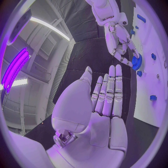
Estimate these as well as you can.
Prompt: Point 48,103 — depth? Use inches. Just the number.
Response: 42.7

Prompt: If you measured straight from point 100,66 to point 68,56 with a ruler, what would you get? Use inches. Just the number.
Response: 38.1

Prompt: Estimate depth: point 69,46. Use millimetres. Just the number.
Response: 1385

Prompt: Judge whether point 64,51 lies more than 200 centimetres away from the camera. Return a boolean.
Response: False

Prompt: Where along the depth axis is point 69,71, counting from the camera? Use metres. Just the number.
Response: 1.016

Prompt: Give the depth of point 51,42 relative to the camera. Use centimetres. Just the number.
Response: 137.2

